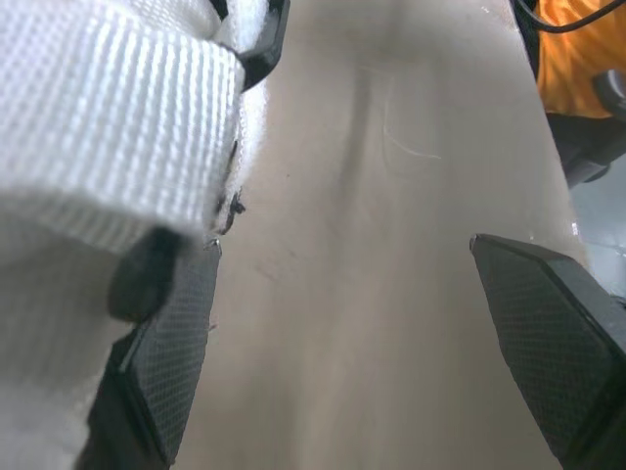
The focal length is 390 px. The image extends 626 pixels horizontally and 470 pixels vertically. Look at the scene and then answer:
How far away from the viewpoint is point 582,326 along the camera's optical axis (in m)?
0.061

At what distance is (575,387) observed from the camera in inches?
2.46

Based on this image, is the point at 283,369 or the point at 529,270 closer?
the point at 529,270

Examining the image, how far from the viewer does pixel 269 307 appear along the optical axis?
0.115 m

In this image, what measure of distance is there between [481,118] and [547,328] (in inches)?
5.52

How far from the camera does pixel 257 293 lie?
0.381 feet

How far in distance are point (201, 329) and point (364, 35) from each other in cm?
16.4

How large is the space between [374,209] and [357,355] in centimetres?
5.4

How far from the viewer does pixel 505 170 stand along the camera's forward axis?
17.0 cm

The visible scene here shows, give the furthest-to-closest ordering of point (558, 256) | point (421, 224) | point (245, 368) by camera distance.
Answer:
point (421, 224) > point (245, 368) > point (558, 256)

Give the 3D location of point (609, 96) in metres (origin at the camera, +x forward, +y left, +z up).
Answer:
(0.680, -0.520, 0.246)

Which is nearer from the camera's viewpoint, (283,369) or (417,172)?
(283,369)

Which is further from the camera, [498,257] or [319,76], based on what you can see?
[319,76]

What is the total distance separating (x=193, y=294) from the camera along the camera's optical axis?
79 millimetres

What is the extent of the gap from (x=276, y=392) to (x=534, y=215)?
5.05 inches

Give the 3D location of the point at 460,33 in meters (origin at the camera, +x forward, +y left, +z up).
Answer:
(0.212, -0.080, 0.111)

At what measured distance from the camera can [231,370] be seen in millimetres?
104

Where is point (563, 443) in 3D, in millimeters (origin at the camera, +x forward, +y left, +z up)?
(65, -42, -35)

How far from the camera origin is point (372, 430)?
10.7cm

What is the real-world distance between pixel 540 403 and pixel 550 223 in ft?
0.377

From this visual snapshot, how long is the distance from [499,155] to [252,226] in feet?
0.389

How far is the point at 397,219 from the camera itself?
14.3 cm

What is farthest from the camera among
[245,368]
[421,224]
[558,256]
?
[421,224]
